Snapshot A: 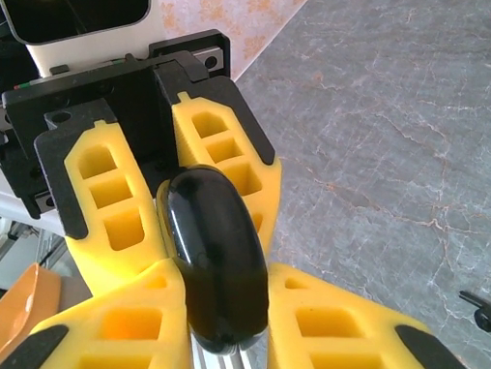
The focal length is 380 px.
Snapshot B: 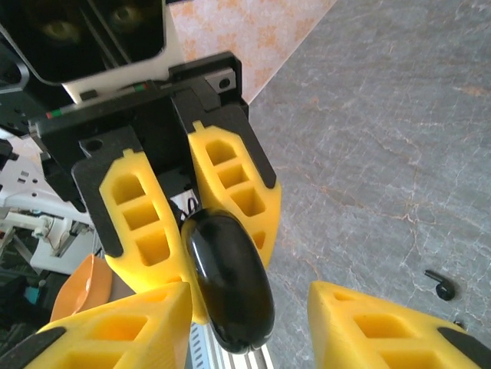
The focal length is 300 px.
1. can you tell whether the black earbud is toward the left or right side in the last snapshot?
Right.
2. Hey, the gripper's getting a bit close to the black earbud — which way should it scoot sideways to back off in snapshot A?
Left.
